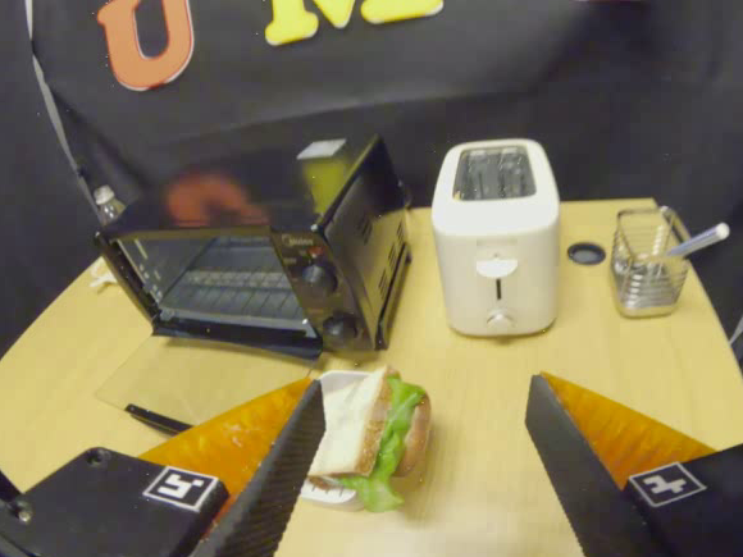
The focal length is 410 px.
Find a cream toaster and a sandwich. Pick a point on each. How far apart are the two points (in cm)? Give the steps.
Cream toaster: pixel (504, 219), depth ≈ 38.1 cm
Sandwich: pixel (379, 411), depth ≈ 24.8 cm
Difference in the image plane ≈ 18.3 cm
Depth difference = 38.1 - 24.8 = 13.3 cm
Distance = √(difference in the image plane² + depth difference²) = √(18.3² + 13.3²) = 22.6 cm
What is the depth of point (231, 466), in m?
0.078
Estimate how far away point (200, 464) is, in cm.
7.6
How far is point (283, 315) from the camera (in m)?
0.469
